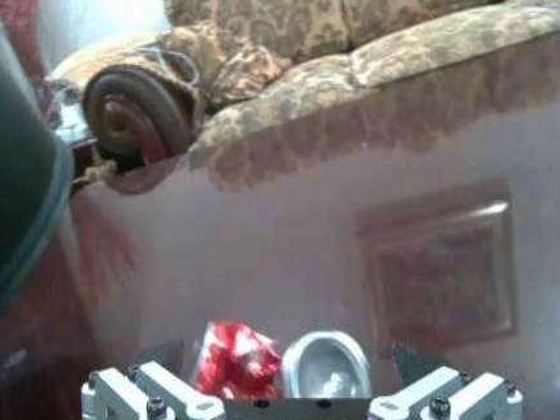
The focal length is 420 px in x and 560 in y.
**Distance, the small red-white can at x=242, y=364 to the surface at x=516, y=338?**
The surface at x=516, y=338 lies at a distance from the small red-white can at x=242, y=364 of about 191 millimetres.

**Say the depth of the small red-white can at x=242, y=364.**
In camera coordinates, the small red-white can at x=242, y=364 has a depth of 261 millimetres.

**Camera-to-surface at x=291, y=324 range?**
The camera's distance to the surface at x=291, y=324 comes out to 379 millimetres.

